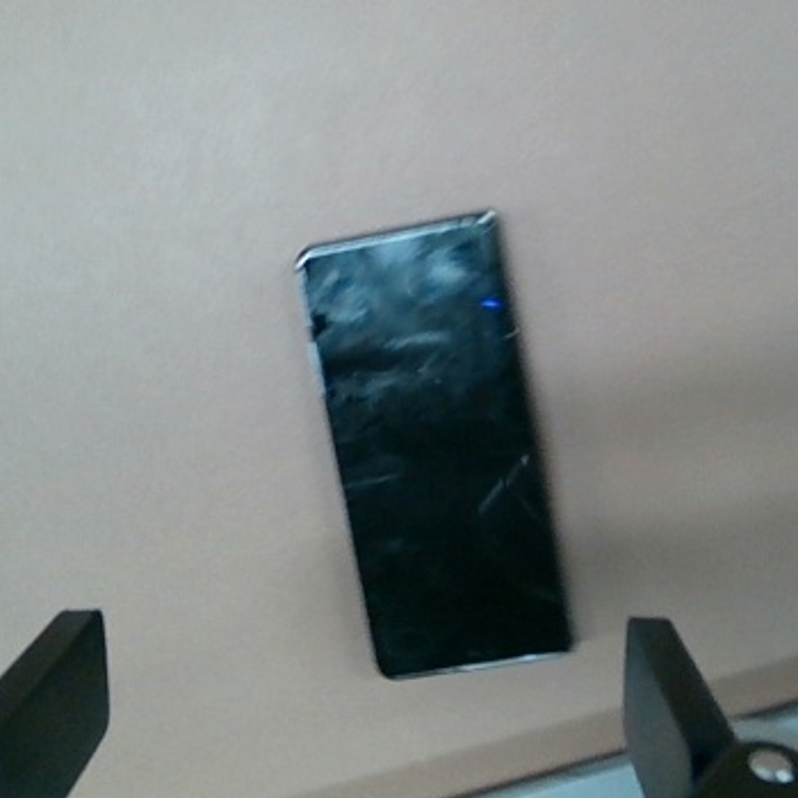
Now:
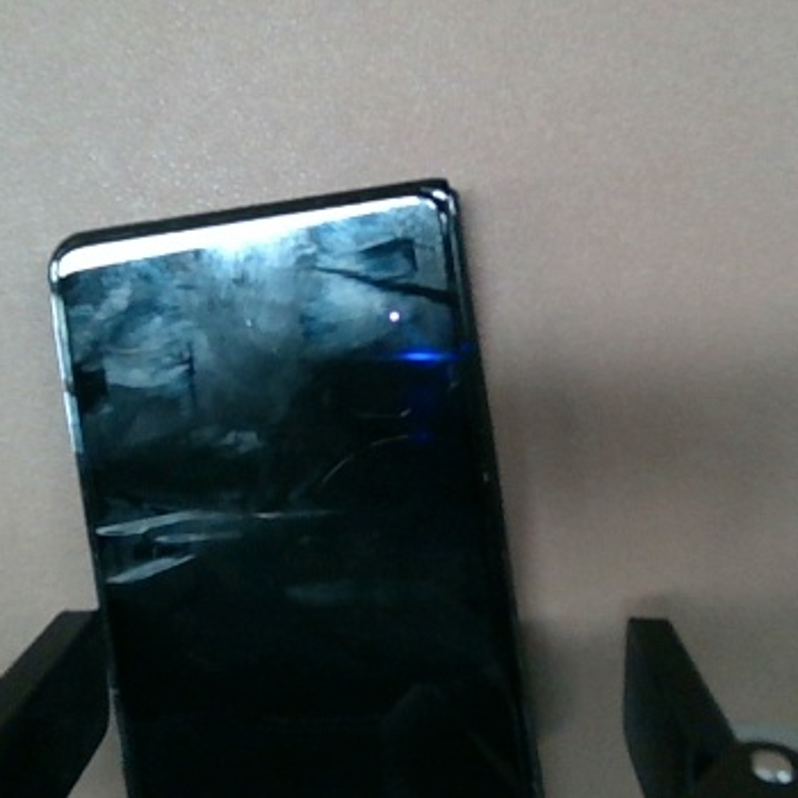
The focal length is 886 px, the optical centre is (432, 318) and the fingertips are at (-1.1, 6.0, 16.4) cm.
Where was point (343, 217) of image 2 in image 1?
[440, 230]
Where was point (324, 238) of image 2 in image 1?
[431, 242]
